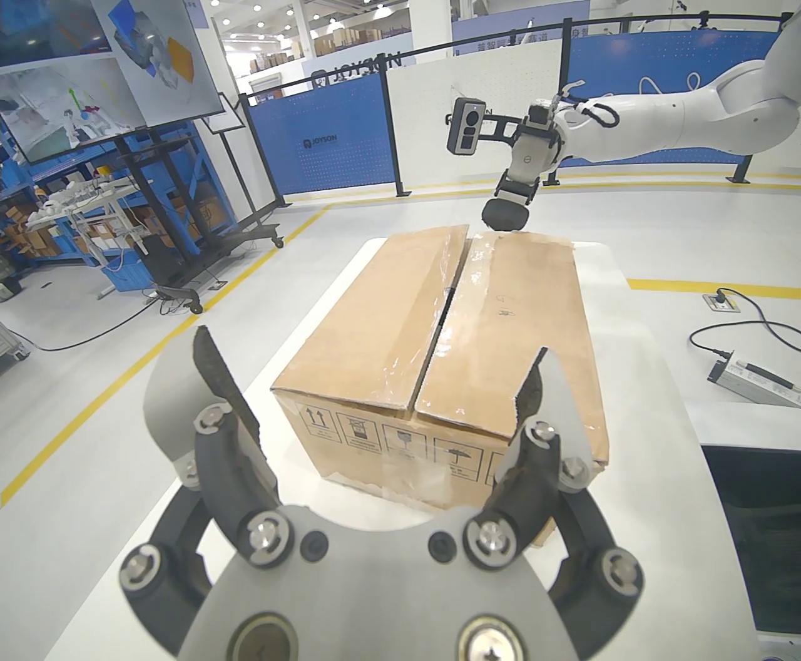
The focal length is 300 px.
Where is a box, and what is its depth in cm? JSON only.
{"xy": [398, 395], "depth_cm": 22.3}
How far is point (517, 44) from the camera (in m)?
2.068
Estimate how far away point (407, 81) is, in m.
2.403
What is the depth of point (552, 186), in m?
2.691
